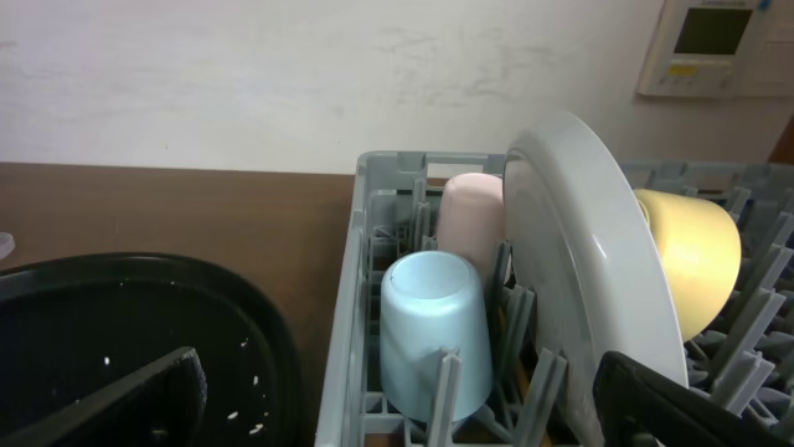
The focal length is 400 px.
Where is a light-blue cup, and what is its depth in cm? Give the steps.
Pixel: (431, 289)
Endpoints: (380, 339), (486, 332)
Apparent size = √((486 − 380)² + (339 − 332)²) = 106 px
Real size ≈ 6.2 cm
Depth = focal length × real size / apparent size = 400 × 6.2 / 106 = 23.4 cm
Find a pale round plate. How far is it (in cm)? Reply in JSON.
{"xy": [586, 256], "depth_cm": 14.2}
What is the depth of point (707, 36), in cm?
51.8
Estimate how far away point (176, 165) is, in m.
0.624
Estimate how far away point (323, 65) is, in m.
0.550
